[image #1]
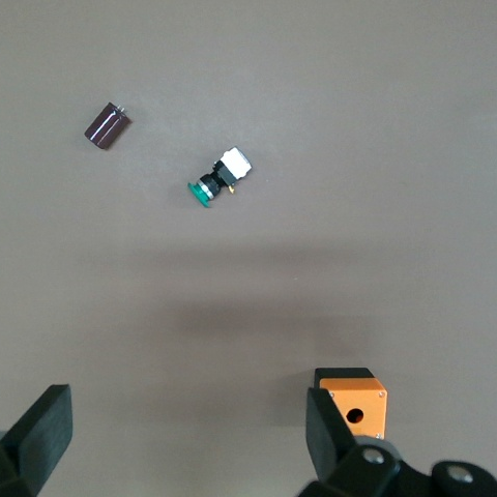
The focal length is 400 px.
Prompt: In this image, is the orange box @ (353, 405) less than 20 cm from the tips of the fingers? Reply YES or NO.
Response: NO

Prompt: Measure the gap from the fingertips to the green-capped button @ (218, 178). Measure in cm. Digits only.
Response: 36

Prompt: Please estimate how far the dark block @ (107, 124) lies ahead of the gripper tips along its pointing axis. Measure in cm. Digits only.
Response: 34

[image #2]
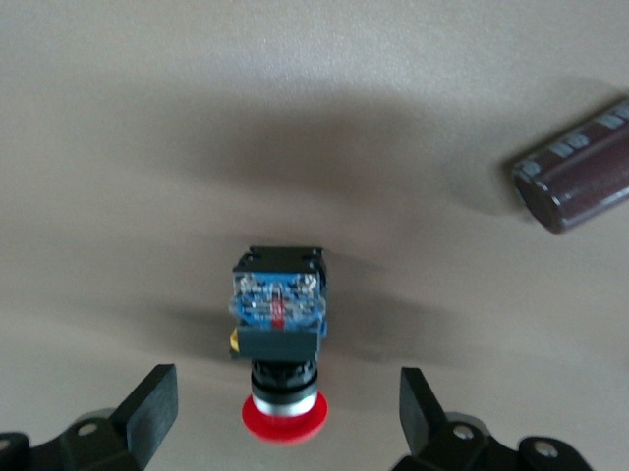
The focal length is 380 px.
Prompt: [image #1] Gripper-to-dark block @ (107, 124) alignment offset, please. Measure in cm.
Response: left: 12, then up: 17

